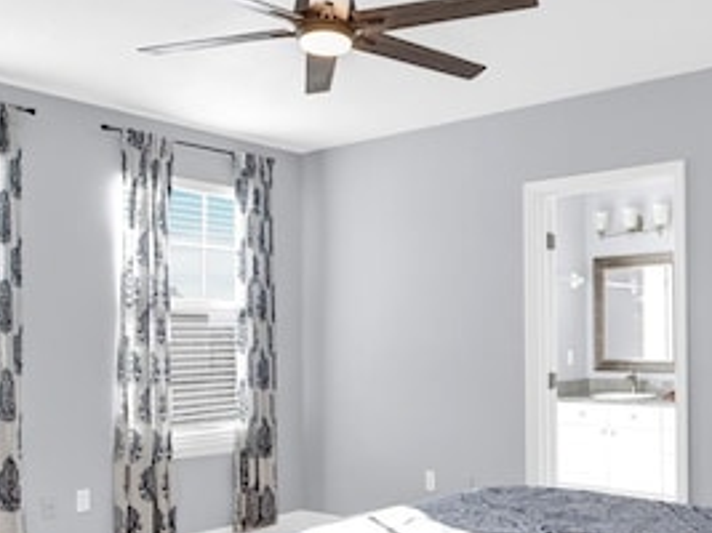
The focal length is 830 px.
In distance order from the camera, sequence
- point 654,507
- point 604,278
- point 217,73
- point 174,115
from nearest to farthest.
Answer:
point 654,507, point 217,73, point 174,115, point 604,278

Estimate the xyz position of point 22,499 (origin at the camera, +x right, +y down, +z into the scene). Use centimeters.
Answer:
(-169, 122, 453)

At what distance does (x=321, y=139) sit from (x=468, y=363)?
1.85 metres

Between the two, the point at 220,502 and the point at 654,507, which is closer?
the point at 654,507

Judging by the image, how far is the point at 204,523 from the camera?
535 centimetres

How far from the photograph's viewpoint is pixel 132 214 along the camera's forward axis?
506cm

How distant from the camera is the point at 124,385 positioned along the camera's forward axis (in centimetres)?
495

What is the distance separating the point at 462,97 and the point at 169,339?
226 centimetres

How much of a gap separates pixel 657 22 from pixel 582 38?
1.14 feet

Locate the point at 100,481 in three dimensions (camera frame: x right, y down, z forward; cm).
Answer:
(-140, 122, 485)

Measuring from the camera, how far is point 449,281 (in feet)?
17.0

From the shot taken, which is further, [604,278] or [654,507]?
[604,278]

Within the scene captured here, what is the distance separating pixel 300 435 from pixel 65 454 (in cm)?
170

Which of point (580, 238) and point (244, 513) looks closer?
point (244, 513)

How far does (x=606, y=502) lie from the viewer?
2.68 m

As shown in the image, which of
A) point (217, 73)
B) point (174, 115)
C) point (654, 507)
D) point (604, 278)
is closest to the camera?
point (654, 507)

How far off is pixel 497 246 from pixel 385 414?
4.54 feet

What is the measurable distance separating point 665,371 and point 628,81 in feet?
8.83

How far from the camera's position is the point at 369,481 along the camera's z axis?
5.53 metres

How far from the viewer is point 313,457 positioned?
19.4ft

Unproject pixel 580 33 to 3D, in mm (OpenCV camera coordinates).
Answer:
(1004, -1031, 3674)

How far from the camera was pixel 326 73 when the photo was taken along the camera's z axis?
2.98 m

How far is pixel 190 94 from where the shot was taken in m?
4.79
